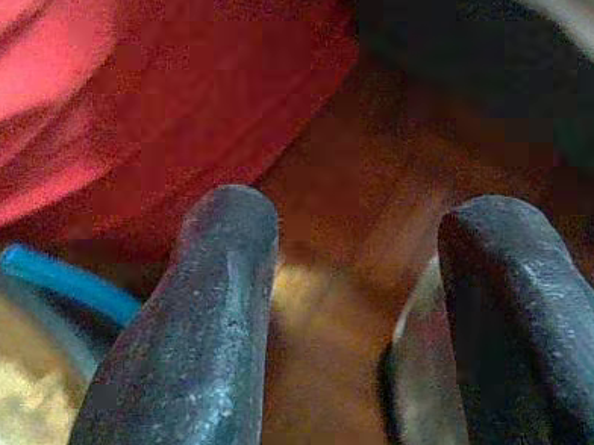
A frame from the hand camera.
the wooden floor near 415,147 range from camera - 0.57 metres.
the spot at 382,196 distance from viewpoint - 0.57 metres.
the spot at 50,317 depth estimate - 0.30 metres.
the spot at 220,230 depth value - 0.08 metres.
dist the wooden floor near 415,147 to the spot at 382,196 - 0.06 metres.
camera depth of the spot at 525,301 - 0.07 metres.
